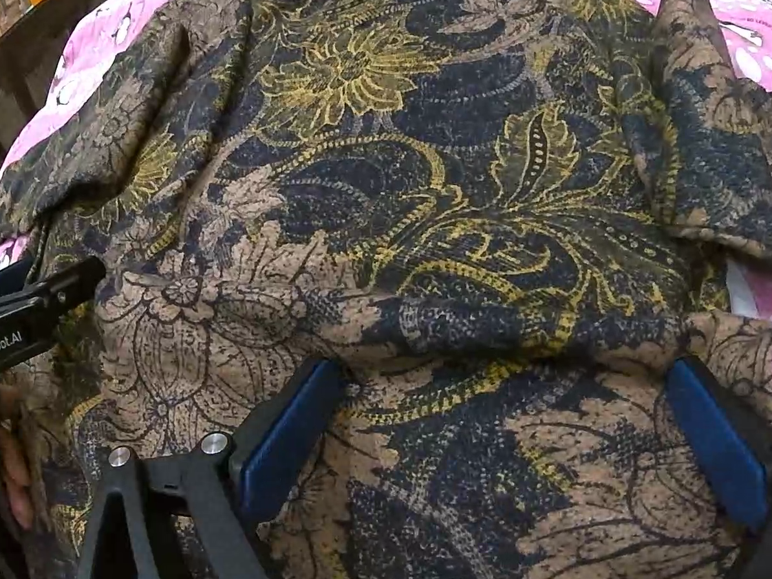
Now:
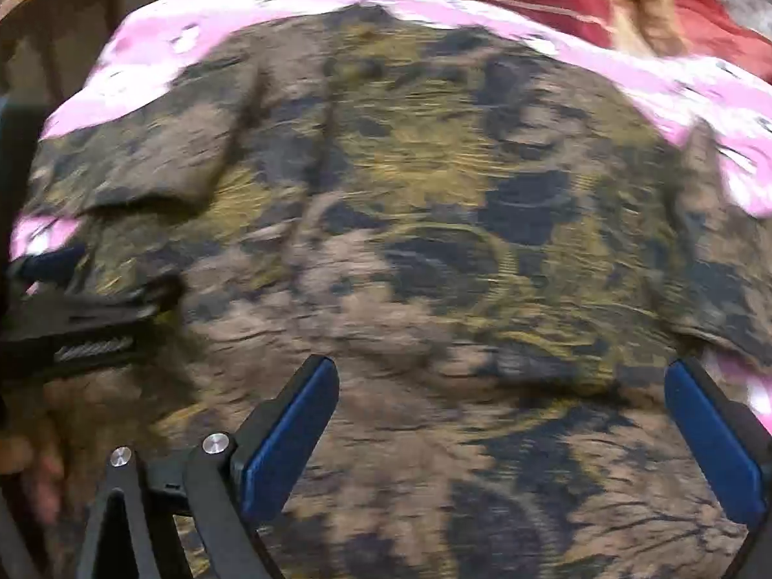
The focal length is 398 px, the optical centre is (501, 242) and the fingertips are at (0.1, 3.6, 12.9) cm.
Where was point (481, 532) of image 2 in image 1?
[388, 559]
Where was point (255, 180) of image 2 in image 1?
[168, 141]
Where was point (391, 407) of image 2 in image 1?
[274, 385]
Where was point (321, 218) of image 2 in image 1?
[224, 163]
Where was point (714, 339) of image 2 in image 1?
[737, 244]
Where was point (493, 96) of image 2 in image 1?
out of view
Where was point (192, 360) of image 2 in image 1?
[102, 349]
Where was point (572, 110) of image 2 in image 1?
out of view
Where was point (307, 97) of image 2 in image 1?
[224, 44]
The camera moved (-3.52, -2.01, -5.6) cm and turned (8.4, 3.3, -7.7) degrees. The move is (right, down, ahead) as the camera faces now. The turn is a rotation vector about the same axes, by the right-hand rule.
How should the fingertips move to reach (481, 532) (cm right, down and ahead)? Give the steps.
In image 1: (388, 559)
Lens distortion: too large to triangulate
Depth ≈ 11.4 cm
Right of the camera ≈ -0.7 cm
Down from the camera ≈ 10.3 cm
From the fingertips = (right, down, depth) - fingertips = (-0.7, 10.3, 11.4) - (0.1, 3.6, 12.9) = (-0.8, 6.7, -1.5) cm
Would the fingertips close on that exact spot? no
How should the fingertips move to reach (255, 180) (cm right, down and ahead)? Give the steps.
In image 1: (168, 141)
Lens distortion: too large to triangulate
Depth ≈ 22.0 cm
Right of the camera ≈ -16.0 cm
Down from the camera ≈ -4.1 cm
From the fingertips = (right, down, depth) - fingertips = (-16.0, -4.1, 22.0) - (0.1, 3.6, 12.9) = (-16.1, -7.7, 9.1) cm
Would the fingertips close on that exact spot? no
